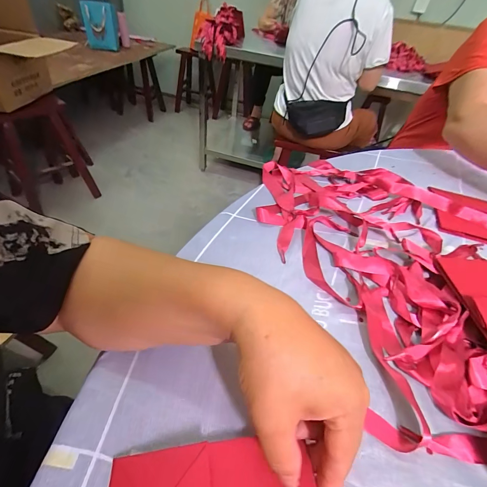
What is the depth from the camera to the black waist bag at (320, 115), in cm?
128.3
